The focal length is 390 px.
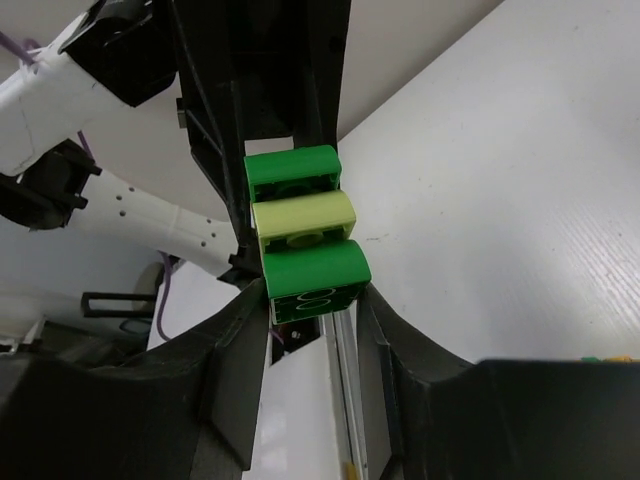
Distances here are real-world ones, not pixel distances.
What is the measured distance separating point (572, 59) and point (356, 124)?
0.386m

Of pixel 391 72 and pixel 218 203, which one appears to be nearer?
pixel 391 72

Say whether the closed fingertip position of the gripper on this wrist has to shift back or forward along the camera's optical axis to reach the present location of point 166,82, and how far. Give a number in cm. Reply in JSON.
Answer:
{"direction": "forward", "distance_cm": 12.8}

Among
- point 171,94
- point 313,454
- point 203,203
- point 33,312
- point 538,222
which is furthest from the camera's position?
point 33,312

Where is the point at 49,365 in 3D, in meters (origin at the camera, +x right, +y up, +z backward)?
(-0.026, -0.012, -0.037)

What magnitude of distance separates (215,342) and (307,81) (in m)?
0.139

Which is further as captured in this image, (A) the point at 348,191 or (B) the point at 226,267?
(A) the point at 348,191

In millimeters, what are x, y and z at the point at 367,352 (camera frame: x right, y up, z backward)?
(10, -29, -98)

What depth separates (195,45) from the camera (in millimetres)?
154

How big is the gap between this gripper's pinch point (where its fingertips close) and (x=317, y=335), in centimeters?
43.4

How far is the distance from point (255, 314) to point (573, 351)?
0.333m

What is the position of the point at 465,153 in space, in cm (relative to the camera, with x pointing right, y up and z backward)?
(18.2, 11.1, -52.1)

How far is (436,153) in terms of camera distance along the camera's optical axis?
0.560m

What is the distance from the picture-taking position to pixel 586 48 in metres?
0.458

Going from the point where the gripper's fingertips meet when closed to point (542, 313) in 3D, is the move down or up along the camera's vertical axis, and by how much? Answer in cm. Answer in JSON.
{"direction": "down", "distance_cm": 5.3}

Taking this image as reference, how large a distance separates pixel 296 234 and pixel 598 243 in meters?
0.352

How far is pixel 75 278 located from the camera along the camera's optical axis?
2.403m

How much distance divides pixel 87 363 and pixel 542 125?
3.060 m

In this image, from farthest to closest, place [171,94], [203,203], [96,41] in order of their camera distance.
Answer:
[203,203], [171,94], [96,41]

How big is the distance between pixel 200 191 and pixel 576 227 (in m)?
0.697

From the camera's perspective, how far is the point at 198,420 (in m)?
0.068

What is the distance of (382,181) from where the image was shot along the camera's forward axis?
617 millimetres

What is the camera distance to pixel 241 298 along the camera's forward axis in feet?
0.394

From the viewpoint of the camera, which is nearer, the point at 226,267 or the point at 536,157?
the point at 536,157

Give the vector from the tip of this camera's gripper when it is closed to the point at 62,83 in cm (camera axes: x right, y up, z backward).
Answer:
(-19.0, 13.2, -13.6)

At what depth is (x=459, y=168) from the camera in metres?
0.517

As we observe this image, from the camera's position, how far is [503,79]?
0.528 m
